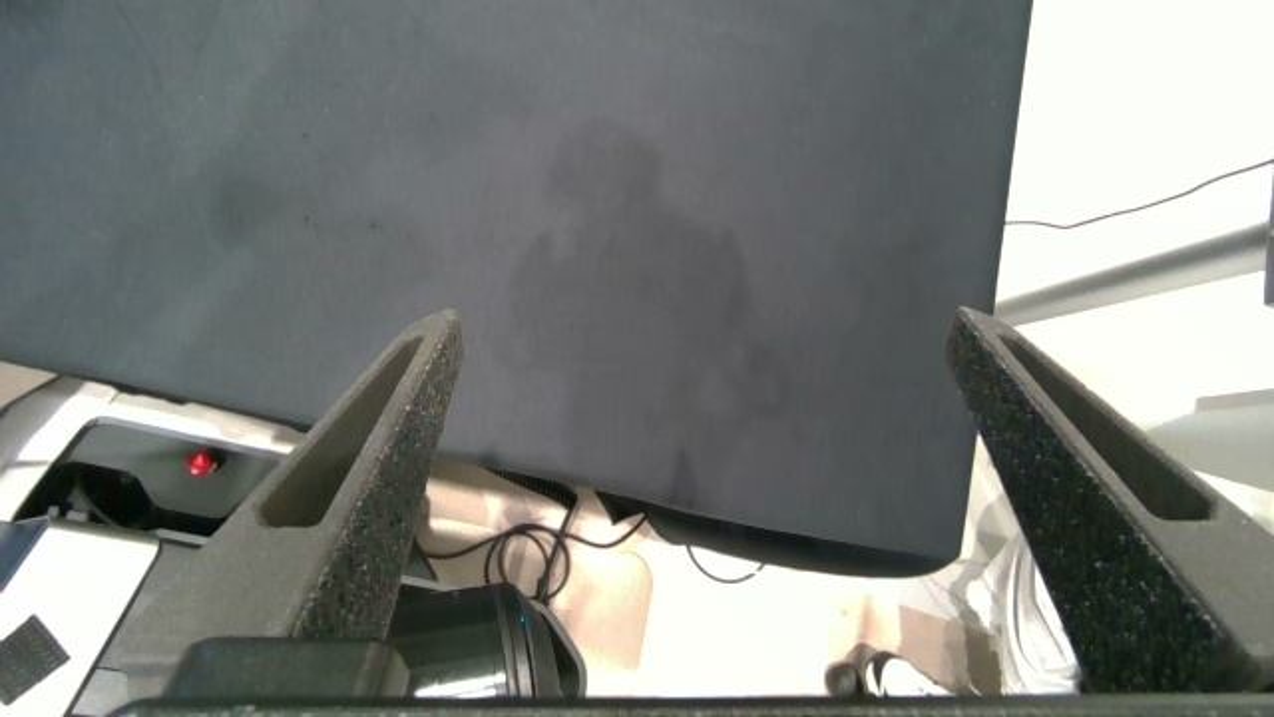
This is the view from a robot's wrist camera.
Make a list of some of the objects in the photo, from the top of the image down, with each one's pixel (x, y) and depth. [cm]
1. red button: [202, 463], 76.8 cm
2. shoe: [884, 674], 115.6 cm

